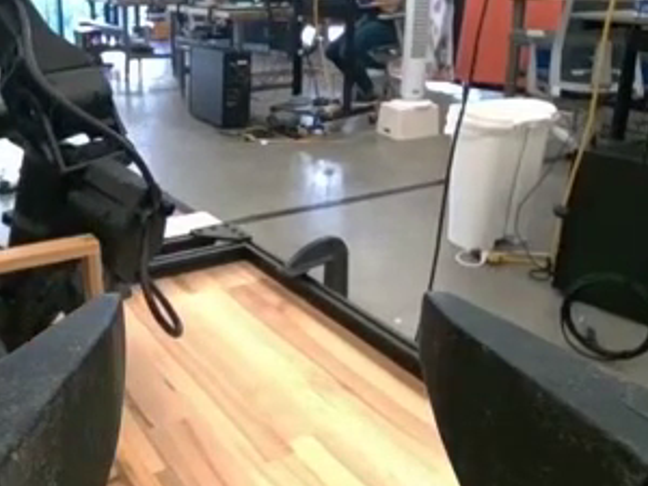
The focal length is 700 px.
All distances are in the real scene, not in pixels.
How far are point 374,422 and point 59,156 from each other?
0.336 metres

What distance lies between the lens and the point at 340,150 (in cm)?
463.9

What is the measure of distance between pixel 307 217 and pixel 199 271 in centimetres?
265.3

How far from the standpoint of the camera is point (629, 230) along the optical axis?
99.86 inches

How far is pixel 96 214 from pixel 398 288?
2362 mm

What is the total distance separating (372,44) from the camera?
200.85 inches

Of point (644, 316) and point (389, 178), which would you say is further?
point (389, 178)

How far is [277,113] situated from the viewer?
203.10 inches

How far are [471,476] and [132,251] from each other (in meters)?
0.454

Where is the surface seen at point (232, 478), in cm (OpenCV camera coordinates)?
(-7.0, 17.5, 53.0)

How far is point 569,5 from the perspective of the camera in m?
3.420

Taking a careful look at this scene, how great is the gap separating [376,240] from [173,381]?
2.649m

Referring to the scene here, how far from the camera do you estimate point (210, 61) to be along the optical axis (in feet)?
16.555

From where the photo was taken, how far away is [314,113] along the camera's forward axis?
5.149m

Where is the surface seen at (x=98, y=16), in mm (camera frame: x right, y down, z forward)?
(-1777, -1791, 5257)

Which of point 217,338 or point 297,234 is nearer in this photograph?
point 217,338

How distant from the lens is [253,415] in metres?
0.603

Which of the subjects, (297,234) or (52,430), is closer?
(52,430)

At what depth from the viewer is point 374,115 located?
537.5 cm

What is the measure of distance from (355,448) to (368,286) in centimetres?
224.8

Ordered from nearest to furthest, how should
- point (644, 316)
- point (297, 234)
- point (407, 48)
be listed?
point (644, 316) < point (297, 234) < point (407, 48)

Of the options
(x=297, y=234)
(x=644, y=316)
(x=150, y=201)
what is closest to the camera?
(x=150, y=201)

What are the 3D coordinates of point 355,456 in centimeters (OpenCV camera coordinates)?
(2.2, 16.5, 56.5)
